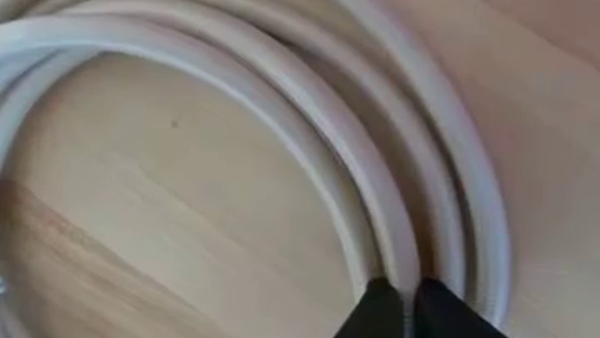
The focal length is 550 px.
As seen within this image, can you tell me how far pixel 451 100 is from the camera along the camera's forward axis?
3.97 inches

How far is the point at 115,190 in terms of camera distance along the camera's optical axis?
0.136m

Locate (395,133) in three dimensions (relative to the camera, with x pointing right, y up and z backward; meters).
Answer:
(0.019, 0.007, -0.108)

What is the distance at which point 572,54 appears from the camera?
0.092m

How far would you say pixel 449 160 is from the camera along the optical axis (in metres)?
0.105

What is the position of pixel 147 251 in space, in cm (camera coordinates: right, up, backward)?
(-3.7, -2.0, -13.7)

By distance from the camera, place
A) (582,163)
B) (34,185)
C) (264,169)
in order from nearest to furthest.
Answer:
(582,163) → (264,169) → (34,185)

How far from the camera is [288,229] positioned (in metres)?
0.121

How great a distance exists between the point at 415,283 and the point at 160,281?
0.067 meters

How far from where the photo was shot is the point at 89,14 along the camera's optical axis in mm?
117

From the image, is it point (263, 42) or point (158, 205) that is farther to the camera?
point (158, 205)

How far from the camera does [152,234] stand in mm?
135

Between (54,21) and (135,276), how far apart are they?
2.43 inches

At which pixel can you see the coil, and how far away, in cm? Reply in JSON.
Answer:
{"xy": [158, 79], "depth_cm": 12.4}

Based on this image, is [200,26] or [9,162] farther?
[9,162]

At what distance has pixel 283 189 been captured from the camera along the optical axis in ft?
0.390

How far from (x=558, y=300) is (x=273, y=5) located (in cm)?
8.1

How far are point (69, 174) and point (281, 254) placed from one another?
0.058 meters
